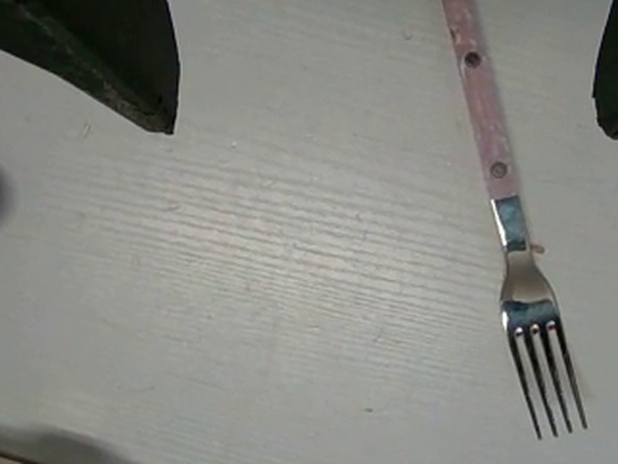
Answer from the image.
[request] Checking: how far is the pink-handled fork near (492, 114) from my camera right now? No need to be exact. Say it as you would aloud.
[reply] thirty centimetres
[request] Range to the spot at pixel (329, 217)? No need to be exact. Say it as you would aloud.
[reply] thirty-two centimetres
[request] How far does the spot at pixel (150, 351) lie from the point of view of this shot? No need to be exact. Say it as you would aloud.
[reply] thirty-four centimetres
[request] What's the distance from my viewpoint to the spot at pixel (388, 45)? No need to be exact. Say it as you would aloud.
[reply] thirty-one centimetres
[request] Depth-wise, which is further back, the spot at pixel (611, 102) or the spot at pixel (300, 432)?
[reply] the spot at pixel (300, 432)
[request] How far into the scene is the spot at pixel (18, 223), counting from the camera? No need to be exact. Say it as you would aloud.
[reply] thirty-four centimetres
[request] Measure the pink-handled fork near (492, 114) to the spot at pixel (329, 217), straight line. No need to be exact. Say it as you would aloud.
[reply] eight centimetres
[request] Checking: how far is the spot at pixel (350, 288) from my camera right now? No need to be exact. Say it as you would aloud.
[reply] thirty-three centimetres
